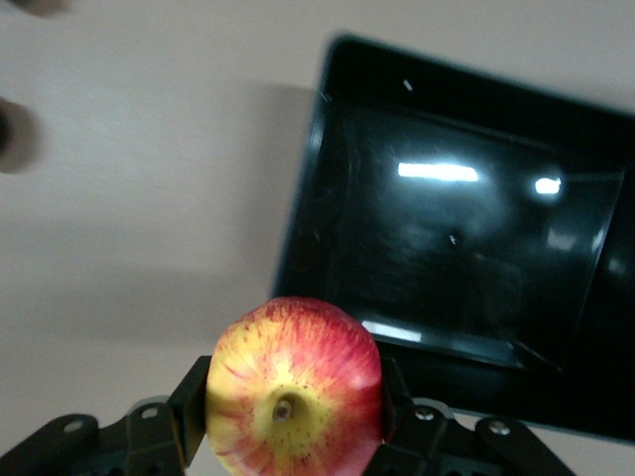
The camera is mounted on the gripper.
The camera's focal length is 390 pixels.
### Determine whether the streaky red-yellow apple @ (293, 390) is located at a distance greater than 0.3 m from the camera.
No.

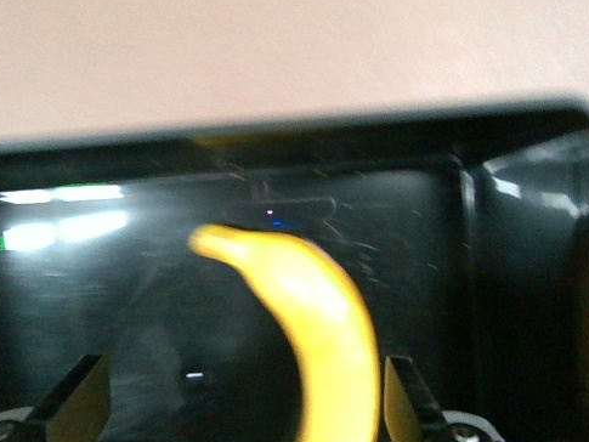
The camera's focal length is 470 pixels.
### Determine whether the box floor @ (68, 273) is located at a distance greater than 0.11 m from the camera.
Yes.

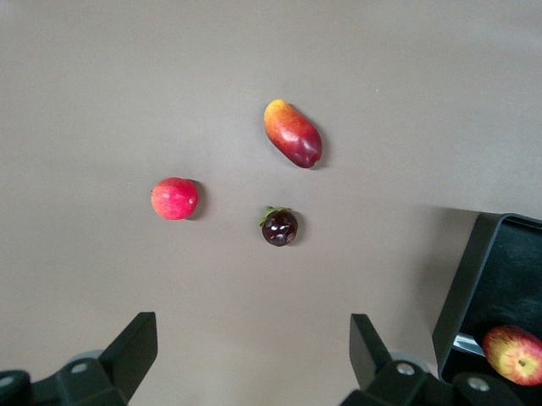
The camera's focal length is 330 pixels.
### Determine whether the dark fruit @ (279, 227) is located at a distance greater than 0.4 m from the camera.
Yes.

